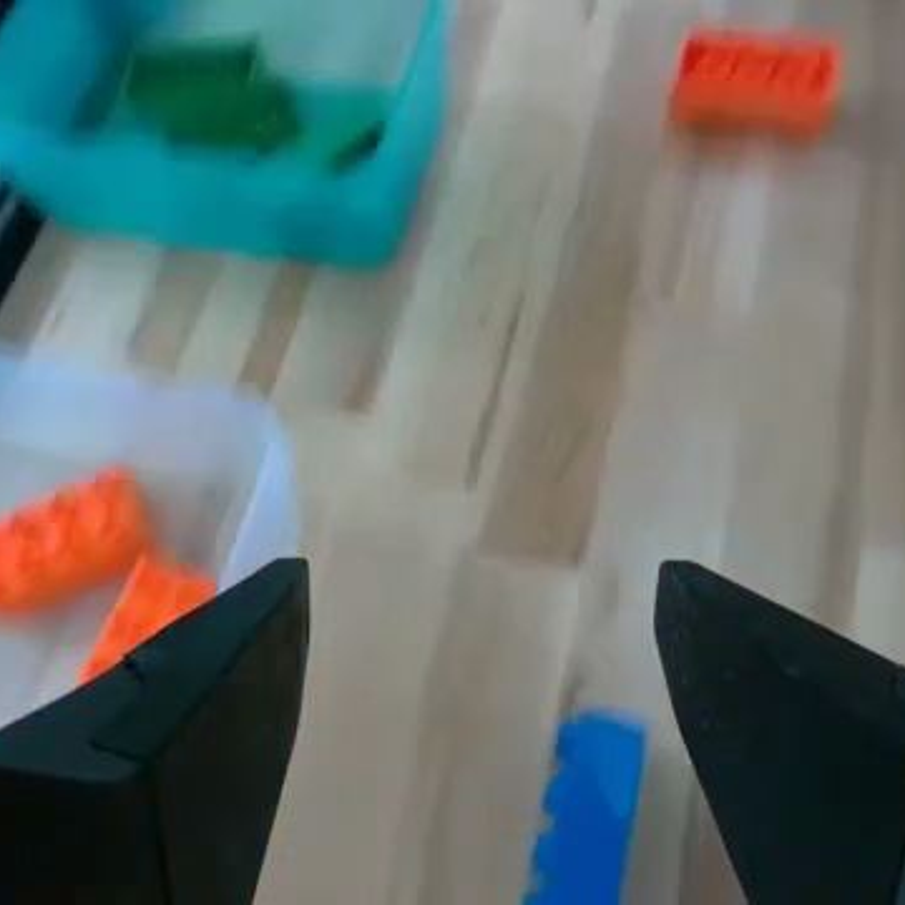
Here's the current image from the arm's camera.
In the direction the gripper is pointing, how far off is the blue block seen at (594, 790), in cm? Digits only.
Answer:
8.4
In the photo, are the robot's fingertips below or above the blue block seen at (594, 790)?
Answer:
above
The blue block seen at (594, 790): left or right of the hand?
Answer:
right
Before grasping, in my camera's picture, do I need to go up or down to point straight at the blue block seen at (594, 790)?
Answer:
down
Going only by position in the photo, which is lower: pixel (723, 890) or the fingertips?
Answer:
pixel (723, 890)
